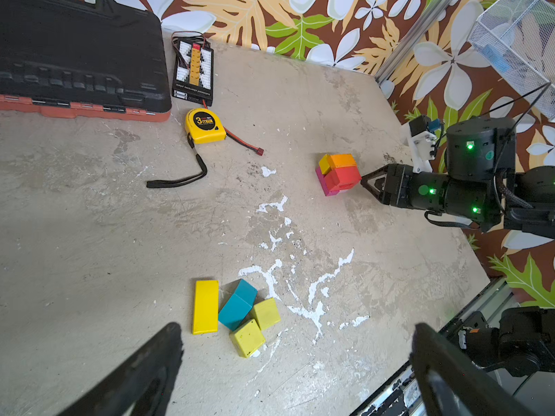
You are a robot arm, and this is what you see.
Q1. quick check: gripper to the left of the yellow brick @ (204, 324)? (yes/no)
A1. no

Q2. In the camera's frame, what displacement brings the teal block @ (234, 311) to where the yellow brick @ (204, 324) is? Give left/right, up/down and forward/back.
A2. 1.2 inches to the left, 0.3 inches down, 0.8 inches back

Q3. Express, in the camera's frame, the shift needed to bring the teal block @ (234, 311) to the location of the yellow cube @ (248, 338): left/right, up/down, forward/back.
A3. 0.8 inches to the right, 1.0 inches down, 0.7 inches back

